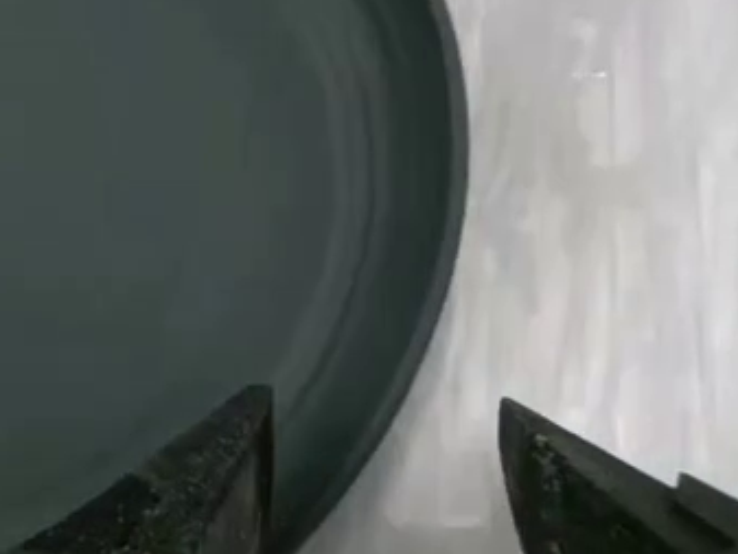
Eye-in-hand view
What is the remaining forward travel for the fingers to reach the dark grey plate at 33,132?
5.7 cm
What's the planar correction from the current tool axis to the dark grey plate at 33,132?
6.9 cm to the left and 3.4 cm up
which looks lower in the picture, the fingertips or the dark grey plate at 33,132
the fingertips
